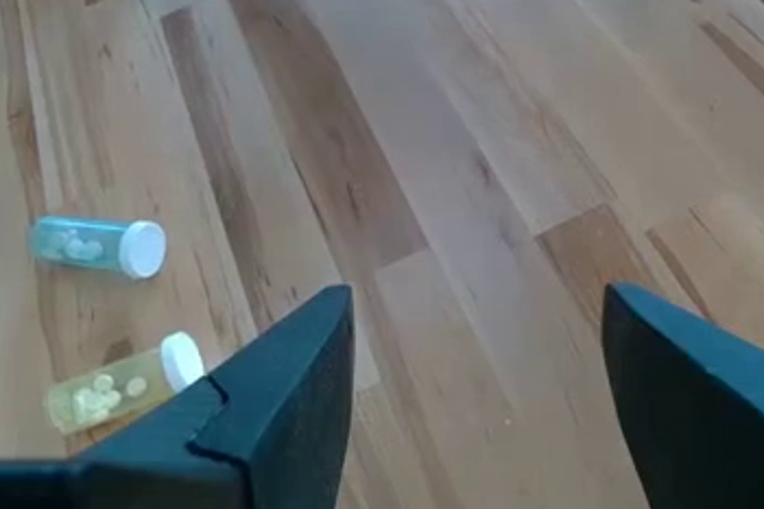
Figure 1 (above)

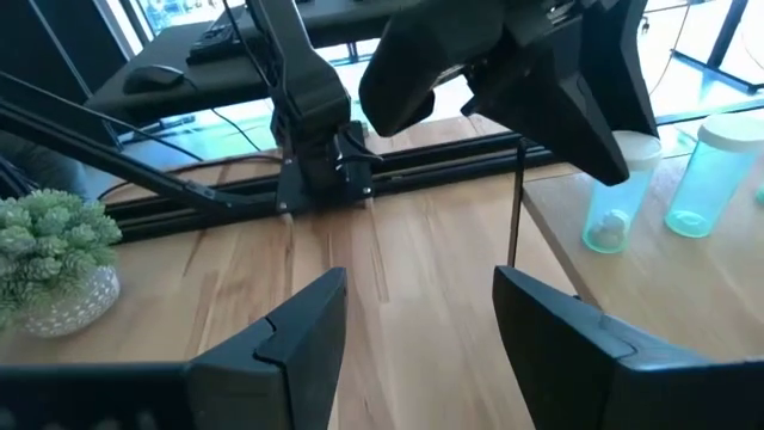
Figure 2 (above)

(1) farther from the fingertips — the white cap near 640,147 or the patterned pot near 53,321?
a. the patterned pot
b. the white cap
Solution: a. the patterned pot
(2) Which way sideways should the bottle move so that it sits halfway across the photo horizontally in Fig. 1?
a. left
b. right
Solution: b. right
